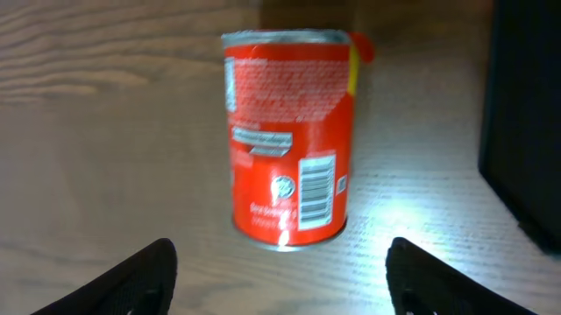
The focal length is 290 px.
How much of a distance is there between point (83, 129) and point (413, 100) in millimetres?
284

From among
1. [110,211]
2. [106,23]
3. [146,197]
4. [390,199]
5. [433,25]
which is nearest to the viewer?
[433,25]

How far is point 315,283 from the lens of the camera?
0.739 feet

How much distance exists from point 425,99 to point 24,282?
0.563 meters

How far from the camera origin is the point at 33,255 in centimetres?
37.9

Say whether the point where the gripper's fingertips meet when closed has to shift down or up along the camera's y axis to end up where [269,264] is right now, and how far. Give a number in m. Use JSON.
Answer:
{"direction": "down", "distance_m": 0.055}

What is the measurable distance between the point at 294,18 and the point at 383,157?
102mm

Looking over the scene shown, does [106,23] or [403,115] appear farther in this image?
[106,23]

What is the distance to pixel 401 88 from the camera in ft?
0.534

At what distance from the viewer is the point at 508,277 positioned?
17.2 centimetres

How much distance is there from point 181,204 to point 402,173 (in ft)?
0.597

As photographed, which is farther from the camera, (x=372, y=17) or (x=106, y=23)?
(x=106, y=23)

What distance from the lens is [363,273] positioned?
0.679 feet

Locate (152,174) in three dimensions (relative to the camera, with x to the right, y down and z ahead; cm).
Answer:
(-11.3, 1.6, 25.4)

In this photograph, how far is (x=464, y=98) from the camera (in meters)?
0.153

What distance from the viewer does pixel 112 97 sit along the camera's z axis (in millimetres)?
243

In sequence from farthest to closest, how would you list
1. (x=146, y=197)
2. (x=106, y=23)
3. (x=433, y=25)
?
(x=146, y=197) → (x=106, y=23) → (x=433, y=25)

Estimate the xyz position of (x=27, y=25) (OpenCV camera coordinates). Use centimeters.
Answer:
(-22.6, -11.8, 25.5)

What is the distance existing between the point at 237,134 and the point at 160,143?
131 mm

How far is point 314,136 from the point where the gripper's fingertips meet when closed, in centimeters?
5.4

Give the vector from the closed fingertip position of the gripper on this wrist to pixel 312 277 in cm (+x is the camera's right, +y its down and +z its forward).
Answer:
(2.7, 6.1, 13.0)

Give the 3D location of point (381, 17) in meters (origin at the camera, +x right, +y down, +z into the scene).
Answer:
(0.057, -0.077, 0.156)

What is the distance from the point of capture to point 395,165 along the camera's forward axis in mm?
177

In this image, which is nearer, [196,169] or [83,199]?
[196,169]

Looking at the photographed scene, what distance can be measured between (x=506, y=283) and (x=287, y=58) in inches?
7.50

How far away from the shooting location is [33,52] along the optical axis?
10.35 inches

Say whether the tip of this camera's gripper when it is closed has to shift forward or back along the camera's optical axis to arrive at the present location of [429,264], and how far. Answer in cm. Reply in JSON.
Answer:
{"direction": "back", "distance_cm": 2.2}
